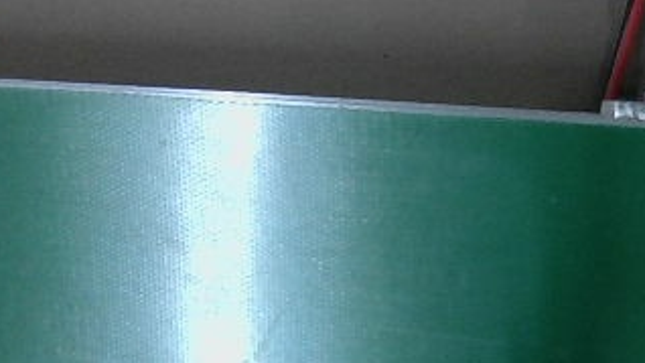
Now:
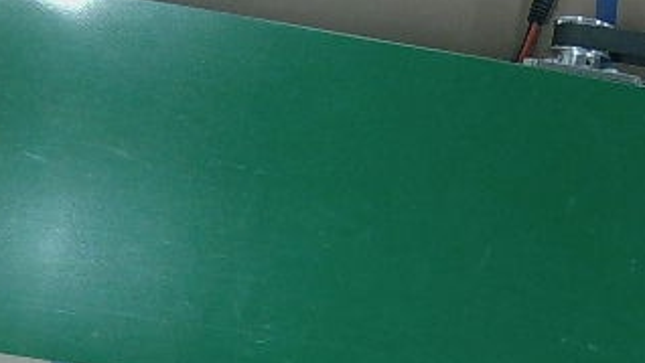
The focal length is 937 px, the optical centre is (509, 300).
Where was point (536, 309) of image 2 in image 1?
out of view
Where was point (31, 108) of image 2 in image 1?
out of view
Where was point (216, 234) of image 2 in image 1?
out of view
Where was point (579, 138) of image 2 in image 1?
out of view
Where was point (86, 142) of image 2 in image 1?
out of view
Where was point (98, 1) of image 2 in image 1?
out of view
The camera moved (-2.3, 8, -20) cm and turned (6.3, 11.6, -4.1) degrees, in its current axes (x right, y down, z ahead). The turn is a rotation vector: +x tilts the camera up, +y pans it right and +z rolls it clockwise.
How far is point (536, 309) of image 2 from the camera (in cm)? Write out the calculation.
Same point in image 1: out of view, so can't triangulate
Estimated depth ≈ 38.9 cm
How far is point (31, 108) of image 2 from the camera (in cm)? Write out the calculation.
Same point in image 1: out of view, so can't triangulate
Estimated depth ≈ 37.1 cm
